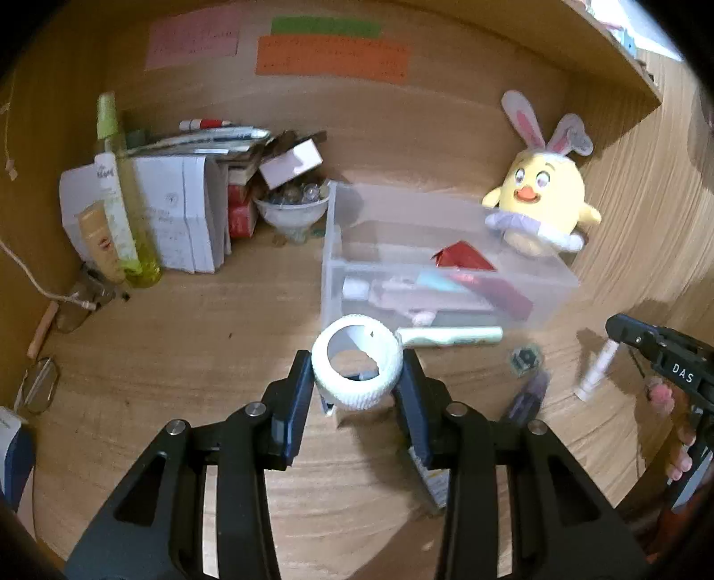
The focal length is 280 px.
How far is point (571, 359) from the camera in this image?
9.06 inches

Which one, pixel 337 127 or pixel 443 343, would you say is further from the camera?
pixel 337 127

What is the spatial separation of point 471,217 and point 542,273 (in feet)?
0.401

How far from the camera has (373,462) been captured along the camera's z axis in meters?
0.153

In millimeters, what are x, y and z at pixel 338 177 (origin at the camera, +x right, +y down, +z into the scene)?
(-27, -167, 392)

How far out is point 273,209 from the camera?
30.5 cm

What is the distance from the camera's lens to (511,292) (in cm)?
21.5

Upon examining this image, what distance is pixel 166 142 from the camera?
22.0 cm

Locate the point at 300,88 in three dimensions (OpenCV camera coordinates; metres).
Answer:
(-0.076, -0.272, 0.294)

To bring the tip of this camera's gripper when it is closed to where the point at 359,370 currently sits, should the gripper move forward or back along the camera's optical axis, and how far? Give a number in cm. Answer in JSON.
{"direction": "forward", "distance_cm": 8.0}

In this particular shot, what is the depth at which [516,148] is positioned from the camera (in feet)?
1.261

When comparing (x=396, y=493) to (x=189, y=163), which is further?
(x=189, y=163)

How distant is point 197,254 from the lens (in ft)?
0.845

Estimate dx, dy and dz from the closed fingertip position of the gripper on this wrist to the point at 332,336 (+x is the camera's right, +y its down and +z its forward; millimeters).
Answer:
(-10, -14, -16)

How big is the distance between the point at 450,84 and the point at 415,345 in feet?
1.234

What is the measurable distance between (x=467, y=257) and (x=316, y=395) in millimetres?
231

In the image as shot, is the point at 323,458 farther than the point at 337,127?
No

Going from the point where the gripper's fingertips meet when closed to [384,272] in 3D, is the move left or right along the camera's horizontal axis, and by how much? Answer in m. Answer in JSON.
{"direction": "right", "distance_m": 0.020}

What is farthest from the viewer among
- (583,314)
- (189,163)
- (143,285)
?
(583,314)

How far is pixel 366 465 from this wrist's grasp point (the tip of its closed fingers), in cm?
8.3

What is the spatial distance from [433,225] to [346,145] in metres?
0.172

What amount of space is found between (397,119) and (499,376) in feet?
1.178

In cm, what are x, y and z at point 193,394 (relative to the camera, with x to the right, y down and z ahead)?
(-12.4, 8.1, 17.1)

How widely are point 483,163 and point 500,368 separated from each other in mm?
355

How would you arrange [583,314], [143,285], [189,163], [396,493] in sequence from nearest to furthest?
[396,493] → [189,163] → [143,285] → [583,314]

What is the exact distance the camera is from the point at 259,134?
243 mm

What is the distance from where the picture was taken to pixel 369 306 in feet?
0.712
